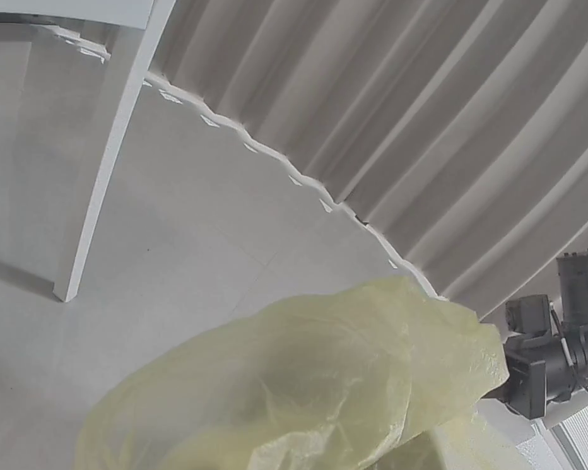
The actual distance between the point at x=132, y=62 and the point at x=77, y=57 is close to 1.41m.
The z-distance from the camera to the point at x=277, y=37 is 1.25m.
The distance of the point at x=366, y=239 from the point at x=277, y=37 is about 0.86m.
